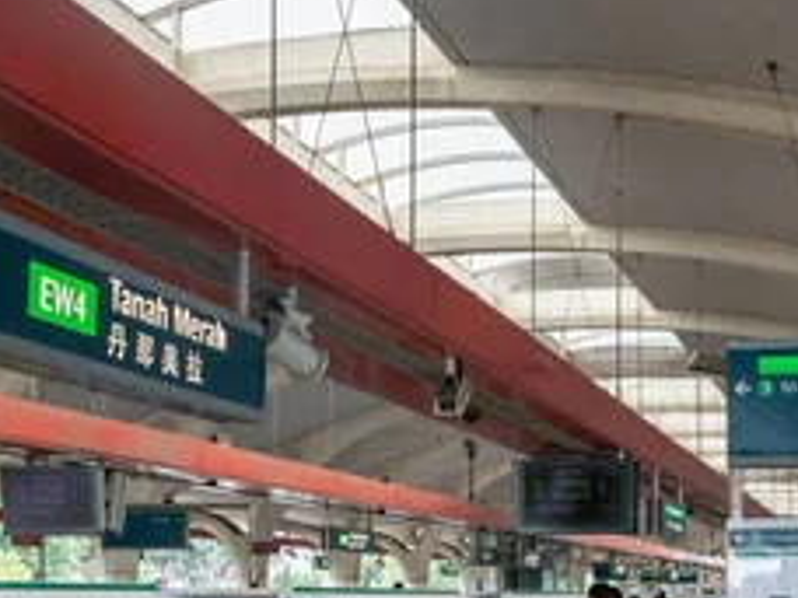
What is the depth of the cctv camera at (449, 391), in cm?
839.5
